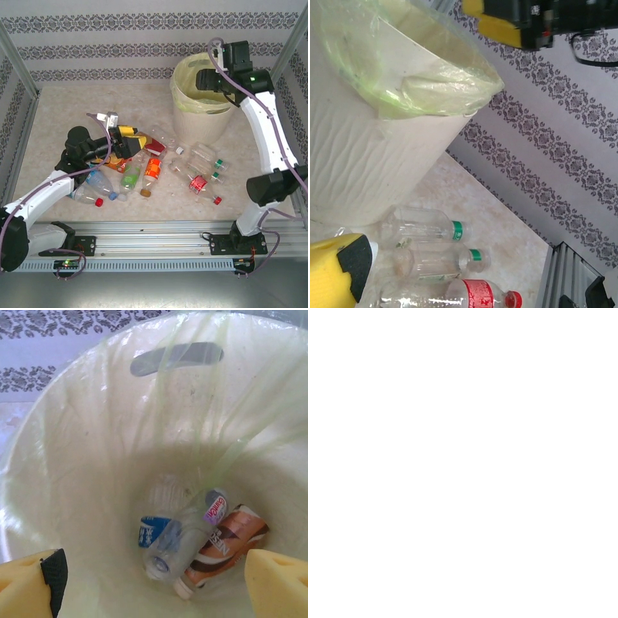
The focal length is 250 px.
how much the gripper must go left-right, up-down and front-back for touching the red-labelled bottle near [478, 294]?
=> Shift 2.3 centimeters left, 26.4 centimeters down and 16.6 centimeters forward.
